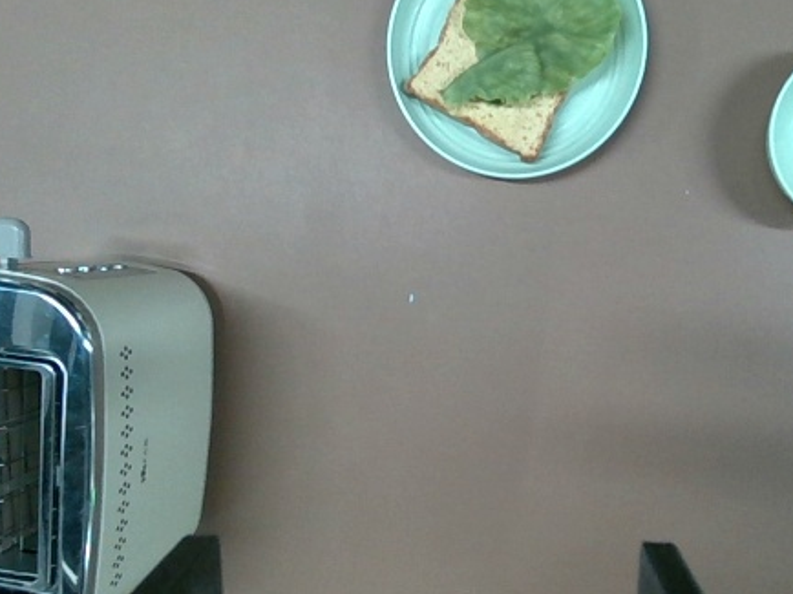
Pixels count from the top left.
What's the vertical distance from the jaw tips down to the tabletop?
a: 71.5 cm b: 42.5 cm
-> b: 42.5 cm
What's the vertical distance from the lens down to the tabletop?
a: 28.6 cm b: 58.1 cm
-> b: 58.1 cm
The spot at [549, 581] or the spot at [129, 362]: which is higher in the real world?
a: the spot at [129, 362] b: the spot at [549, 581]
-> a: the spot at [129, 362]
